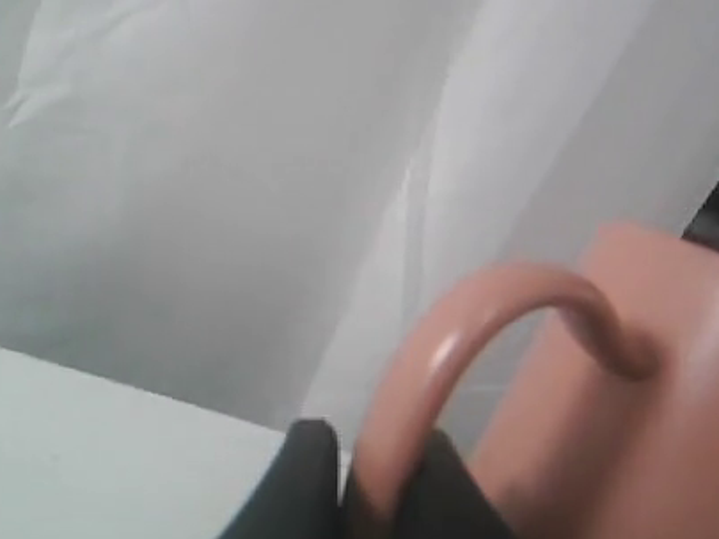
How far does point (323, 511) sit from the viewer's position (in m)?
0.09

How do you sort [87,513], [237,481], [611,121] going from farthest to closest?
[611,121] > [237,481] > [87,513]

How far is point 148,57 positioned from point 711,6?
34.2cm

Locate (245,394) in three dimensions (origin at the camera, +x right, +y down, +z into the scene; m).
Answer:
(-0.080, 0.088, 0.617)

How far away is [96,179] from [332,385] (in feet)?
0.70

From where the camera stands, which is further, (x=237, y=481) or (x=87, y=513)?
(x=237, y=481)

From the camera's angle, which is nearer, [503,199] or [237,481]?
[237,481]

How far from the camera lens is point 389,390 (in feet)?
0.33

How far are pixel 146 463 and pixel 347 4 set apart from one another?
0.28 m

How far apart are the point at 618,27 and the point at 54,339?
0.41 m

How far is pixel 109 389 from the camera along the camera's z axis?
508 mm

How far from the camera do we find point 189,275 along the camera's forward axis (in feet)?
1.88

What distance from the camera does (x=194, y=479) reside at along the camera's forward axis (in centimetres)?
47.3

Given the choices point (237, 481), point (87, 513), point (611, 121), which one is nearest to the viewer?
point (87, 513)

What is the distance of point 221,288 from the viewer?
580 millimetres

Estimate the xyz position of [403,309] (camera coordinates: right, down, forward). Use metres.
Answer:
(0.031, 0.027, 0.602)

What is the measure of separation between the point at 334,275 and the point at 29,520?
0.836 feet

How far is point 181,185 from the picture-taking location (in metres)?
0.55

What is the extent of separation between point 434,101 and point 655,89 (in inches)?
5.62

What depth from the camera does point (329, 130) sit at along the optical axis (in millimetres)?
545

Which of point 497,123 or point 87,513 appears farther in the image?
point 497,123

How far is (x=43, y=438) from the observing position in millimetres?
447

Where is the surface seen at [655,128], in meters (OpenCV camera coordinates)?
(0.193, -0.092, 0.568)
